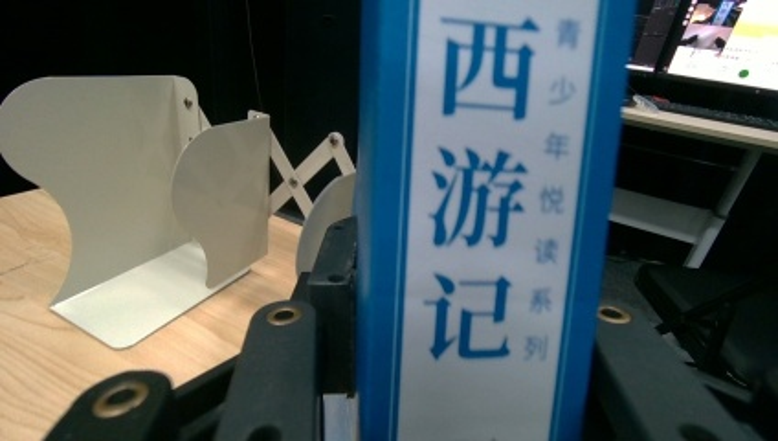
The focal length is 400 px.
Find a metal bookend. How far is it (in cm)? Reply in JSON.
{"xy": [153, 177], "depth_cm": 36.2}
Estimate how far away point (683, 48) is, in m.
1.382
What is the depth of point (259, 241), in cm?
36.9
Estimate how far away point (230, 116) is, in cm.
142.1
